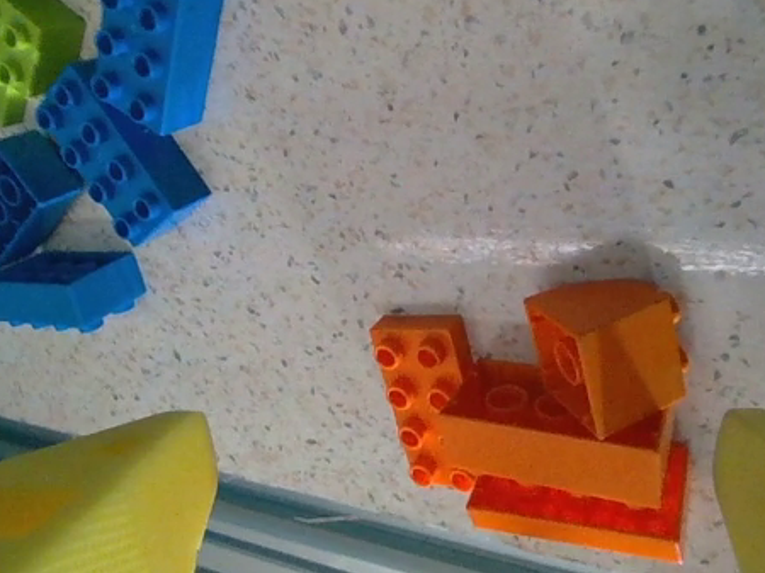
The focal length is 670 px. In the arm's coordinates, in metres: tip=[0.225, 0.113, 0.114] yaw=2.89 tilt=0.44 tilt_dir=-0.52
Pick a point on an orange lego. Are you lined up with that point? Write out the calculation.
Orange lego: pixel (604, 334)
Spot straight below the gripper: (618, 200)
Gap right in the image: about 0.004 m
Gap up in the image: about -0.027 m
Image right, in the arm's axes = (cos(yaw), sin(yaw)) = (cos(2.89), sin(2.89)) = (-0.969, 0.249)
Image up, in the arm's axes = (-sin(yaw), cos(yaw)) = (-0.249, -0.969)
Move = gap right * image right + gap up * image up = 0.004 * (-0.969, 0.249) + (-0.027) * (-0.249, -0.969) = (0.003, 0.027) m
New position = tip + move = (0.225, 0.113) + (0.003, 0.027) = (0.228, 0.140) m
Length of the move = sqrt(0.003^2 + 0.027^2) = 0.027 m
Lined up (within 0.02 m)? 0.027 >= 0.02, so no
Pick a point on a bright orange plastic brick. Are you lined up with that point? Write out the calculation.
Bright orange plastic brick: pixel (543, 512)
Spot straight below the gripper: (618, 200)
Gap right in the image: about -0.010 m
Gap up in the image: about -0.089 m
Image right, in the arm's axes = (cos(yaw), sin(yaw)) = (cos(2.89), sin(2.89)) = (-0.969, 0.249)
Image up, in the arm's axes = (-sin(yaw), cos(yaw)) = (-0.249, -0.969)
Move = gap right * image right + gap up * image up = -0.010 * (-0.969, 0.249) + (-0.089) * (-0.249, -0.969) = (0.032, 0.084) m
New position = tip + move = (0.225, 0.113) + (0.032, 0.084) = (0.257, 0.197) m
Length of the move = sqrt(0.032^2 + 0.084^2) = 0.090 m
Lined up (within 0.02 m)? 0.090 >= 0.02, so no
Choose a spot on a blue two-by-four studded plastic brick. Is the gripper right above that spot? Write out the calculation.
Blue two-by-four studded plastic brick: pixel (60, 289)
Spot straight below the gripper: (618, 200)
Gap right in the image: about -0.206 m
Gap up in the image: about -0.056 m
Image right, in the arm's axes = (cos(yaw), sin(yaw)) = (cos(2.89), sin(2.89)) = (-0.969, 0.249)
Image up, in the arm's axes = (-sin(yaw), cos(yaw)) = (-0.249, -0.969)
Move = gap right * image right + gap up * image up = -0.206 * (-0.969, 0.249) + (-0.056) * (-0.249, -0.969) = (0.214, 0.003) m
New position = tip + move = (0.225, 0.113) + (0.214, 0.003) = (0.439, 0.116) m
Length of the move = sqrt(0.214^2 + 0.003^2) = 0.214 m
Lined up (within 0.02 m)? 0.214 >= 0.02, so no
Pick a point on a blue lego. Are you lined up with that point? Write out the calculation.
Blue lego: pixel (21, 189)
Spot straight below the gripper: (618, 200)
Gap right in the image: about -0.231 m
Gap up in the image: about -0.021 m
Image right, in the arm's axes = (cos(yaw), sin(yaw)) = (cos(2.89), sin(2.89)) = (-0.969, 0.249)
Image up, in the arm's axes = (-sin(yaw), cos(yaw)) = (-0.249, -0.969)
Move = gap right * image right + gap up * image up = -0.231 * (-0.969, 0.249) + (-0.021) * (-0.249, -0.969) = (0.229, -0.037) m
New position = tip + move = (0.225, 0.113) + (0.229, -0.037) = (0.454, 0.076) m
Length of the move = sqrt(0.229^2 + (-0.037)^2) = 0.232 m
Lined up (within 0.02 m)? 0.232 >= 0.02, so no
